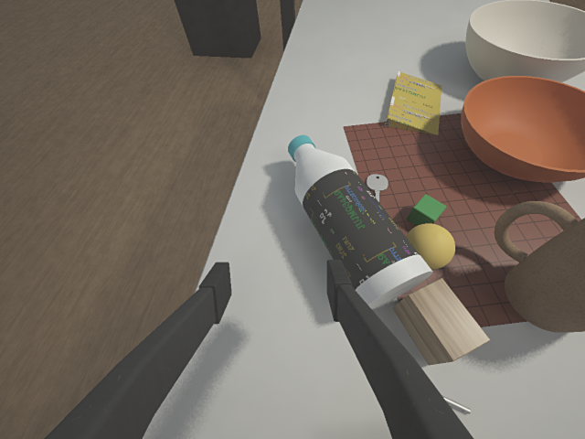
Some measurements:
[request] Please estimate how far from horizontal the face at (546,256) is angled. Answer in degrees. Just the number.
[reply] 88
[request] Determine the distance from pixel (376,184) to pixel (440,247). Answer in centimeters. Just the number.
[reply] 11
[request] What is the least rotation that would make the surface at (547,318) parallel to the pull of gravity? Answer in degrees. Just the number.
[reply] 6
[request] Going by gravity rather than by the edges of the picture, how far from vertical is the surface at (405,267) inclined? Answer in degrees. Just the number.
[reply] 85
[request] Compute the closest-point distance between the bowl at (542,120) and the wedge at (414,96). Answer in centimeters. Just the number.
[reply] 3
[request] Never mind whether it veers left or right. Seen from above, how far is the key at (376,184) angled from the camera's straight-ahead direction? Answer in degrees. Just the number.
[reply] 16
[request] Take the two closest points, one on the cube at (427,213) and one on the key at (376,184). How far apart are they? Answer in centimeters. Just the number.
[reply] 3
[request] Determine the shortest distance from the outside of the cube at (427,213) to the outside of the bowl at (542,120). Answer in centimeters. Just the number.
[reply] 8
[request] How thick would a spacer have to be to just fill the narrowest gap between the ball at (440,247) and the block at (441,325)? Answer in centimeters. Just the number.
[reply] 2
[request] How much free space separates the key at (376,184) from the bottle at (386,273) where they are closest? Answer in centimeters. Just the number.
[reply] 2
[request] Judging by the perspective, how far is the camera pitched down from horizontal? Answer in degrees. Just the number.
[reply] 58
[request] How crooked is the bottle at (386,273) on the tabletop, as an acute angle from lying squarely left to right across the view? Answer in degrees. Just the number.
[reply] 66
